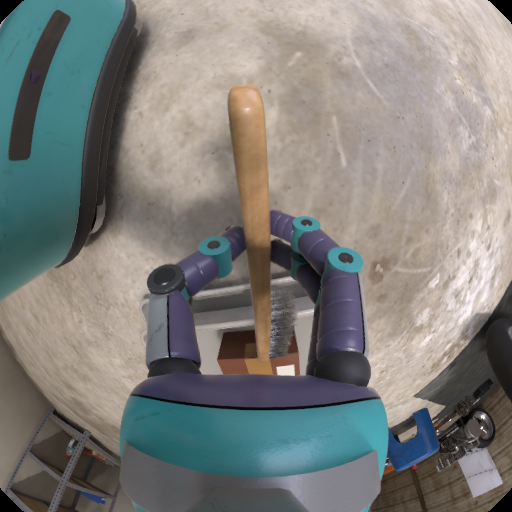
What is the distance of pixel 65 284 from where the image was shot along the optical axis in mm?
306

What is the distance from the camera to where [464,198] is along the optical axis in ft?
0.735

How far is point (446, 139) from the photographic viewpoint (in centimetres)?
19.4

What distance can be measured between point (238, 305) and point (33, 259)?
10.66 inches

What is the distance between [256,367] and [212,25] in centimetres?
48.6

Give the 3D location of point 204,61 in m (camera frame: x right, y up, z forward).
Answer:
(-0.067, 0.253, 0.181)

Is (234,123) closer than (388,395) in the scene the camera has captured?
Yes

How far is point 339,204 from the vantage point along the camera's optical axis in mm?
245

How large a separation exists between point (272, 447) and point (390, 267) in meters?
0.321

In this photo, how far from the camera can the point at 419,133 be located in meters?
0.199

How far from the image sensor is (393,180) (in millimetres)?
228

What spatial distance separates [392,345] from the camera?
1.086 ft

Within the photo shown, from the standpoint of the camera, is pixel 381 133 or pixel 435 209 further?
pixel 435 209

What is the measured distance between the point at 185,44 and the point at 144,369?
1.982 ft

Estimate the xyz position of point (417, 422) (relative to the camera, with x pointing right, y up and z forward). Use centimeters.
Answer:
(62.2, -64.1, 44.0)

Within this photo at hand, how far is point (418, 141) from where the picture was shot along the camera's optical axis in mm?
204

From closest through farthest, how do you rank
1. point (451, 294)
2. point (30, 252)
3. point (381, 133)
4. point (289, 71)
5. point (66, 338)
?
1. point (30, 252)
2. point (289, 71)
3. point (381, 133)
4. point (451, 294)
5. point (66, 338)

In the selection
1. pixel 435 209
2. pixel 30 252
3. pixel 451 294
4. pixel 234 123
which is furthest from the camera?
pixel 451 294

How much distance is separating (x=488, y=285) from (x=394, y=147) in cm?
46.1

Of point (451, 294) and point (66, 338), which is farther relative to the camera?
point (66, 338)

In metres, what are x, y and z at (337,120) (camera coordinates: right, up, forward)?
(0.101, 0.168, 0.207)

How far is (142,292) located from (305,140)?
324 millimetres

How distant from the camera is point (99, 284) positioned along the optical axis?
300 mm
